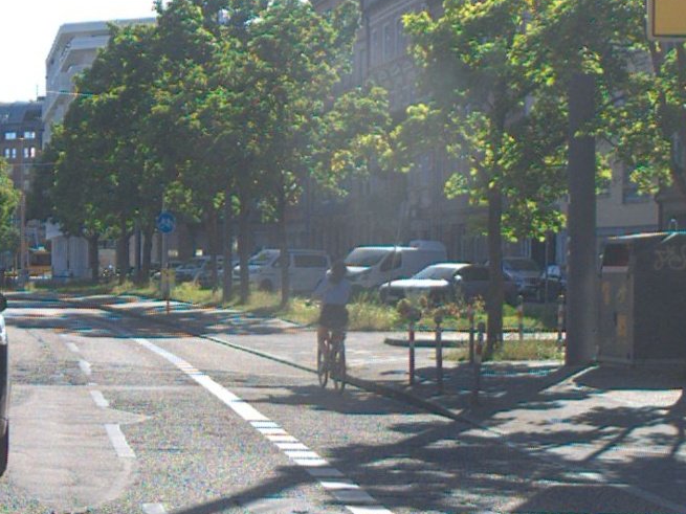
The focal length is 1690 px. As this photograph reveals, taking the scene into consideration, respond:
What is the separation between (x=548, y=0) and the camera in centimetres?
2210

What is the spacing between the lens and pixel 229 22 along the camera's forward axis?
56.8m

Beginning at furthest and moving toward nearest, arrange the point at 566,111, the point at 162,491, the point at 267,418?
the point at 566,111
the point at 267,418
the point at 162,491

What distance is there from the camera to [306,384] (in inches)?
915

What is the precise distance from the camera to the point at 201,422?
17.2 metres

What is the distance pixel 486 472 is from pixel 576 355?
11.9 m

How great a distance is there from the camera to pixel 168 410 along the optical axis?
18.6 meters

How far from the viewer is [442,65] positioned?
27167 mm

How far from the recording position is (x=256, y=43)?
160 ft

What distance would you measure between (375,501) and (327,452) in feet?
10.2

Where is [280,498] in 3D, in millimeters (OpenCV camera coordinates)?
(-425, 1557, 11484)

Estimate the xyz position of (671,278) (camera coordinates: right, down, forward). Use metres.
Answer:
(4.38, 0.27, 23.61)

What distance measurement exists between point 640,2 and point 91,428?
32.1 feet

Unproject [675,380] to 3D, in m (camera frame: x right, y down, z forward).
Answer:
(4.11, 1.48, 21.96)

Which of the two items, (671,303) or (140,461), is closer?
(140,461)

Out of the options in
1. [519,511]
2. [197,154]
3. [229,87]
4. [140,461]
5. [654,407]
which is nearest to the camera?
[519,511]

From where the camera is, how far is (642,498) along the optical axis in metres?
11.9

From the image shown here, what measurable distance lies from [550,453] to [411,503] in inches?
156

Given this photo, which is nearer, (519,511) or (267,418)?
(519,511)

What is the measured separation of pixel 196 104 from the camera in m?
49.4

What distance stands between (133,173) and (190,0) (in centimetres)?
2258

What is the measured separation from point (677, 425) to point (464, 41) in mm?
11296

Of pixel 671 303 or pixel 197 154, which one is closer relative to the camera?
pixel 671 303
